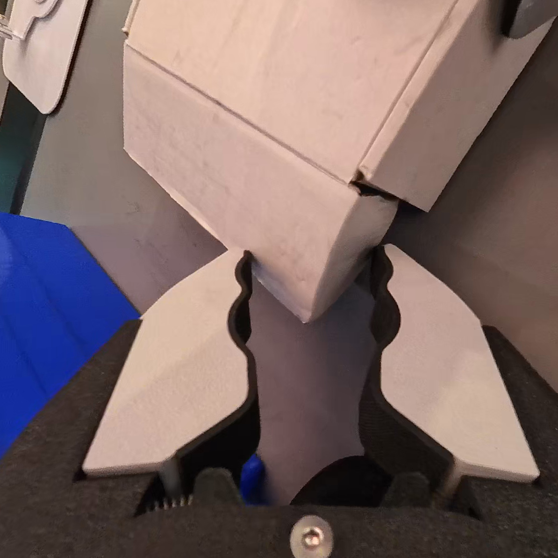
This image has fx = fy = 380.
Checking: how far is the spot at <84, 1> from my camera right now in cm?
Maybe 31.9 cm.

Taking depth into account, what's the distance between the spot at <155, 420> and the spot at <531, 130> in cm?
Looks like 14.0 cm.

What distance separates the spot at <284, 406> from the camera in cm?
That's 18.5 cm.

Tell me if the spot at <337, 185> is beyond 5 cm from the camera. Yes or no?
yes

